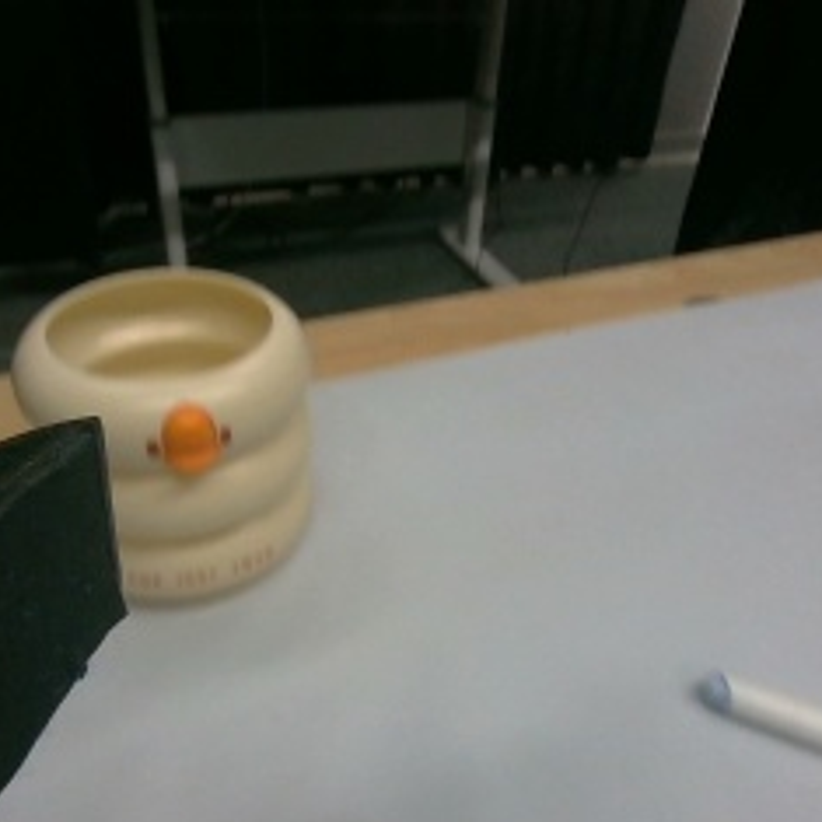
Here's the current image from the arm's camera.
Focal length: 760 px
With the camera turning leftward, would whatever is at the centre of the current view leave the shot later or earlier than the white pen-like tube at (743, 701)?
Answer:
later
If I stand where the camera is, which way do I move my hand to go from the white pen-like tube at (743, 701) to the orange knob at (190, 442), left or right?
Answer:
left
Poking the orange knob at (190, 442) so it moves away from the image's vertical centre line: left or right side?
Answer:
right
